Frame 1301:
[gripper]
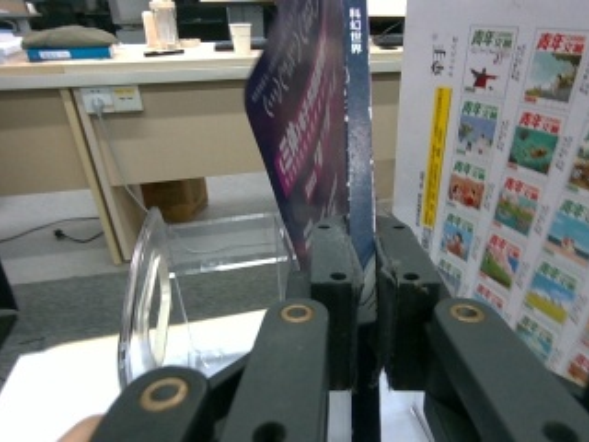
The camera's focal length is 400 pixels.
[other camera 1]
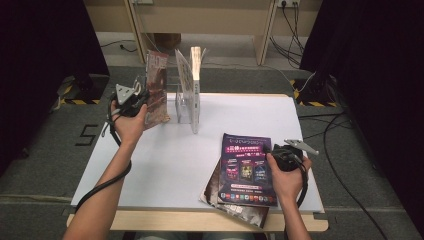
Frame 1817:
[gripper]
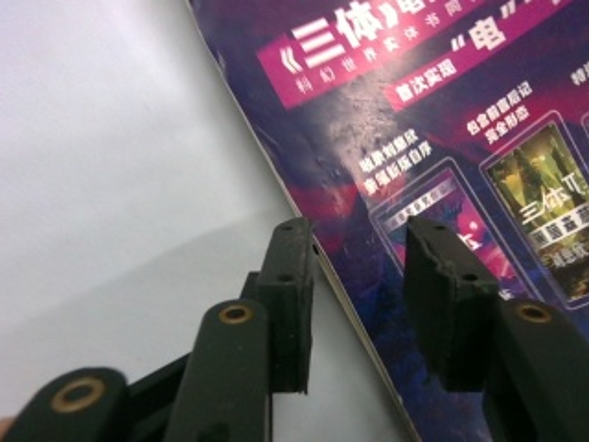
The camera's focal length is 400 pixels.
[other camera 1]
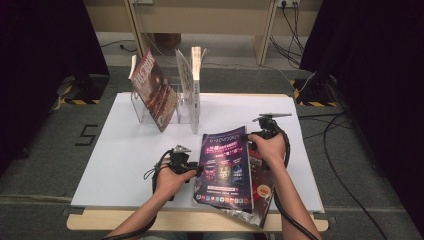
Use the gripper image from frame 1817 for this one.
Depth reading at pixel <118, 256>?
It's 0.11 m away.

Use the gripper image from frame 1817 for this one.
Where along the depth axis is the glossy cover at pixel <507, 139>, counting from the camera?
It's roughly 0.14 m from the lens.

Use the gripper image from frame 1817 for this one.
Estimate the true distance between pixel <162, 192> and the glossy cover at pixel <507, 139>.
About 0.12 m, straight-line.

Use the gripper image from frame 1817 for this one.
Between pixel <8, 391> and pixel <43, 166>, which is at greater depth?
I'd go with pixel <43, 166>.

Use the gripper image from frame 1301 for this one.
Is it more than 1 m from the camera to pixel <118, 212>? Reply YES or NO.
YES

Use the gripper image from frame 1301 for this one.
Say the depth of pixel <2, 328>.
About 1.32 m.

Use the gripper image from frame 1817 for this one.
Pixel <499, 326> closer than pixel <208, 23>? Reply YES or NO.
YES

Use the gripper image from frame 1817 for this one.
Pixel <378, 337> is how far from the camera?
Its depth is about 0.11 m.

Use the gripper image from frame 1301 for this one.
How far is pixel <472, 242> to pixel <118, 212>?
The distance is about 1.53 m.

